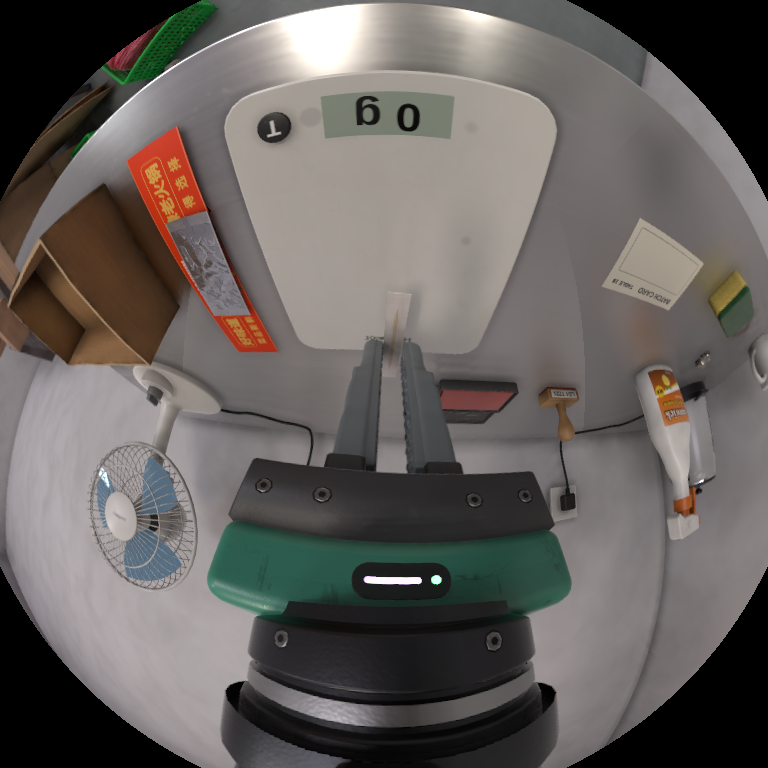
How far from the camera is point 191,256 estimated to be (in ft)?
0.485

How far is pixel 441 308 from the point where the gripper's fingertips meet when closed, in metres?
0.058

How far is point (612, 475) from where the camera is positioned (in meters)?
0.481

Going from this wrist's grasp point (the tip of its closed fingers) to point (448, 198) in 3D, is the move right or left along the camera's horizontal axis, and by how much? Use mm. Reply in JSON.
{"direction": "right", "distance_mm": 29}

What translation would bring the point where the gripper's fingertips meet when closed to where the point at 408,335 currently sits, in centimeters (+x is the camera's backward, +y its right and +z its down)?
(-5.2, 1.6, -2.2)

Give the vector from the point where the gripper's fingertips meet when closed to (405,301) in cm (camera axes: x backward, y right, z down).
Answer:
(3.7, 0.6, -2.3)

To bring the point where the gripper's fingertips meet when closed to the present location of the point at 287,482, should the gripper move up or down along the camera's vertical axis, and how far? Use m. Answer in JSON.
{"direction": "down", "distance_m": 0.045}

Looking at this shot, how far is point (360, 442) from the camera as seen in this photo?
84 millimetres

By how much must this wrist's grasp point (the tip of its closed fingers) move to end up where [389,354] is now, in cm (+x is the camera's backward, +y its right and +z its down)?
(-0.7, -0.1, 0.0)

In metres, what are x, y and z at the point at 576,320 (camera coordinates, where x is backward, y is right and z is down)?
(-0.199, 0.191, -0.063)

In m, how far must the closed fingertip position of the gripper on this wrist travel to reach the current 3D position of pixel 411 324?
0.052

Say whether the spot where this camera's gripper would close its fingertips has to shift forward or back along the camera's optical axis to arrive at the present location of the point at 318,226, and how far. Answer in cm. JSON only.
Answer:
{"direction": "back", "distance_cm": 3.8}

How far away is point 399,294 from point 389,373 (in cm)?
8.2

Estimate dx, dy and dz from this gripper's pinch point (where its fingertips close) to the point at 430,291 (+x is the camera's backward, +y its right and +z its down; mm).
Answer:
(-6, 28, -46)

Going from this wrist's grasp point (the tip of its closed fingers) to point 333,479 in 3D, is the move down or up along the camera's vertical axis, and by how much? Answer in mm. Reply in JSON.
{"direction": "down", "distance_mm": 44}

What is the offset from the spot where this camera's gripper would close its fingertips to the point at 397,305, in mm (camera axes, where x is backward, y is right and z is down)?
(35, 2, -21)

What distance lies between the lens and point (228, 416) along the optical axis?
523mm

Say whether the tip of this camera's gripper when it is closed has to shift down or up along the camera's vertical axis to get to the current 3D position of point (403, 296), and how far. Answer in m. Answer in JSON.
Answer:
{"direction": "up", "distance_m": 0.025}
